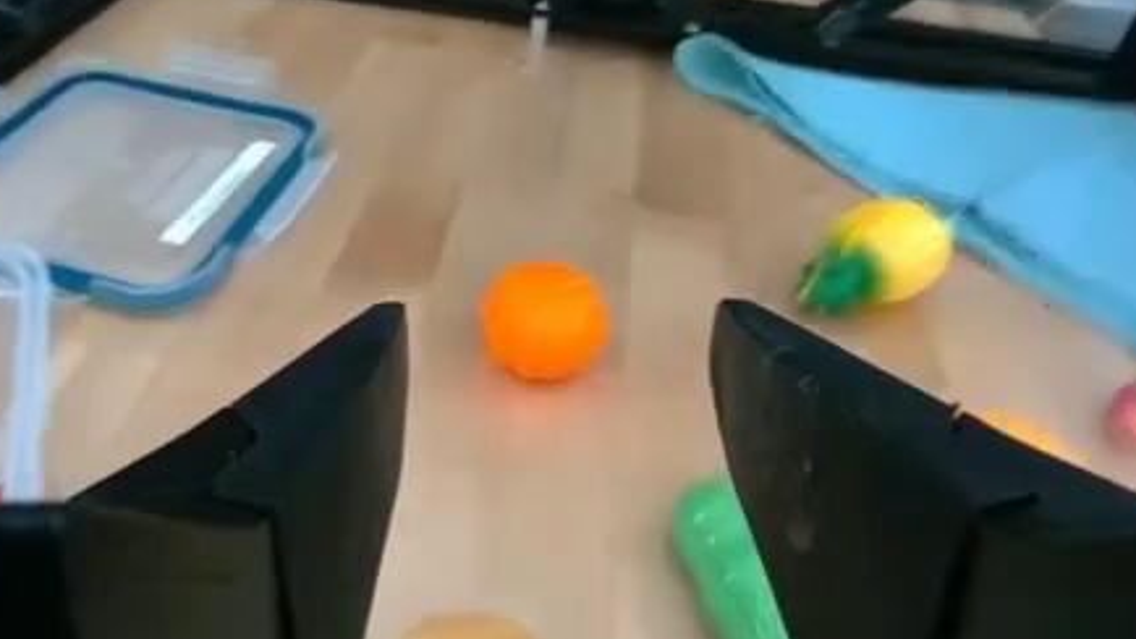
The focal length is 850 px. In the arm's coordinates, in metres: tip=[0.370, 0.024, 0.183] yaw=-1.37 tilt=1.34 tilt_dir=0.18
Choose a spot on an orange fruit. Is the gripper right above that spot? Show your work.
Orange fruit: pixel (543, 307)
Where the gripper would land: below the image
Gap right in the image ≈ 0.032 m
Gap up in the image ≈ 0.179 m
Image right, in the arm's axes = (cos(yaw), sin(yaw)) = (cos(-1.37), sin(-1.37)) = (0.199, -0.980)
Image up, in the arm's axes = (-sin(yaw), cos(yaw)) = (0.980, 0.199)
Move = gap right × image right + gap up × image up = 0.032 × (0.199, -0.980) + 0.179 × (0.980, 0.199) = (0.182, 0.004) m
Target = tip + move = (0.370, 0.024) + (0.182, 0.004) = (0.552, 0.028) m
Length of the move = √(0.182² + 0.004²) = 0.182 m
Lined up (within 0.02 m)? 0.182 ≥ 0.02, so no
